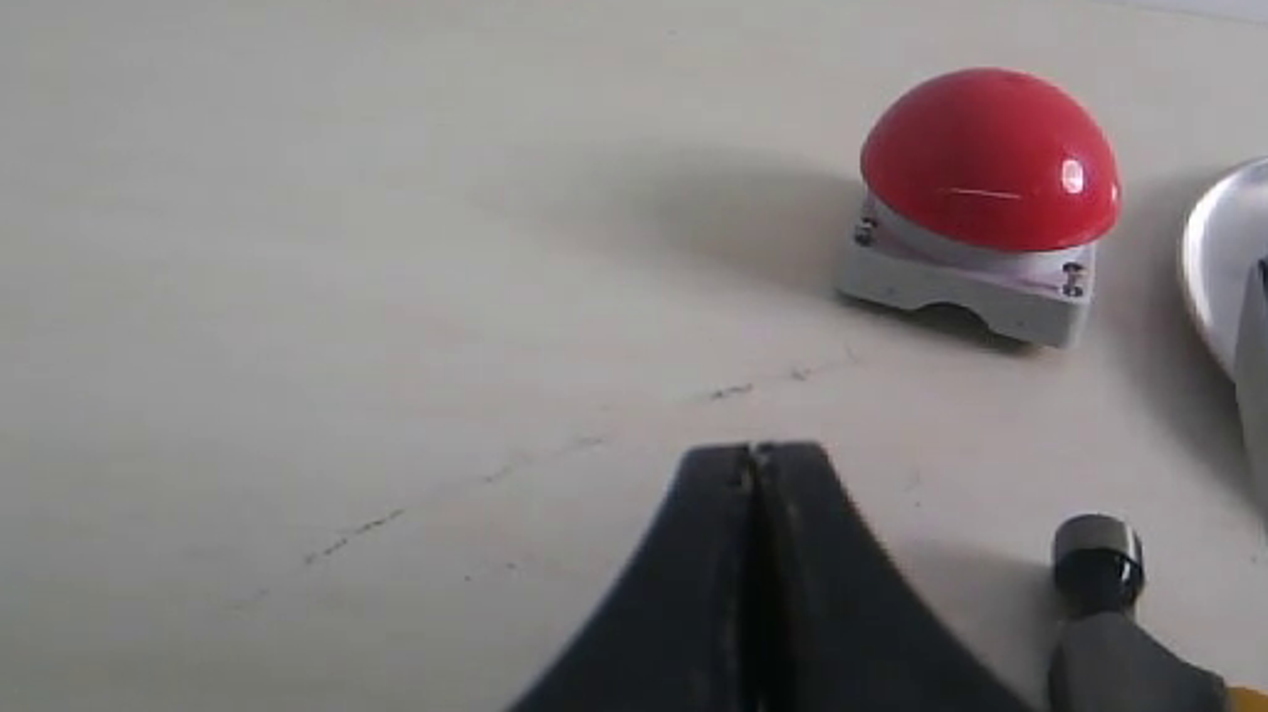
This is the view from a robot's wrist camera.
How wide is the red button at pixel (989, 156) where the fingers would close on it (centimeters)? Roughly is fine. About 9 cm
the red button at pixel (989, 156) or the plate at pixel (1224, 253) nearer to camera The red button
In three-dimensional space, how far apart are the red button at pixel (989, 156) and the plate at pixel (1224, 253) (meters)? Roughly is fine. About 0.13 m
